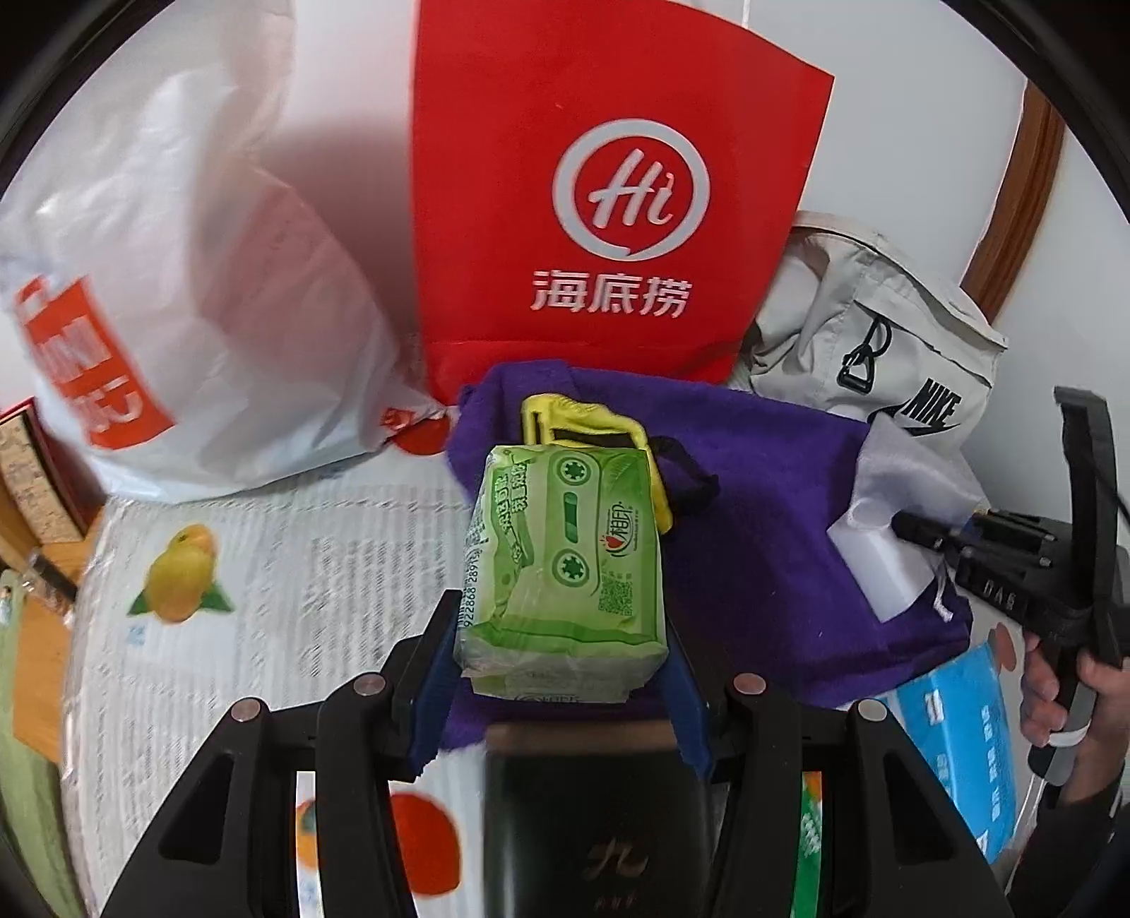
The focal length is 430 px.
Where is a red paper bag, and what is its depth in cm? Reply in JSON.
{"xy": [615, 212], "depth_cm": 19.4}
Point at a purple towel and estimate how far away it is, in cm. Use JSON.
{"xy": [763, 537], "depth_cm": 25.1}
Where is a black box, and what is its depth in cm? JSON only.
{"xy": [601, 834], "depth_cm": 10.4}
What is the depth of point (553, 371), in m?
0.27
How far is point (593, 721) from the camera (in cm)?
12.8
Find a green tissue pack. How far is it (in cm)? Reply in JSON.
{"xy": [566, 551], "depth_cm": 10.6}
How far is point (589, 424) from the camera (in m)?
0.25
